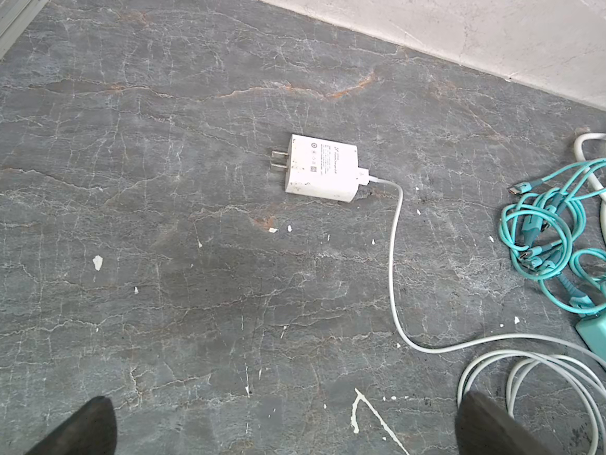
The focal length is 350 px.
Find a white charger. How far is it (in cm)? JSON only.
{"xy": [320, 172], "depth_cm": 28.9}
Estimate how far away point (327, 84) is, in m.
0.372
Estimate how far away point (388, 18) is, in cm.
43.5
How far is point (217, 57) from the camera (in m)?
0.361
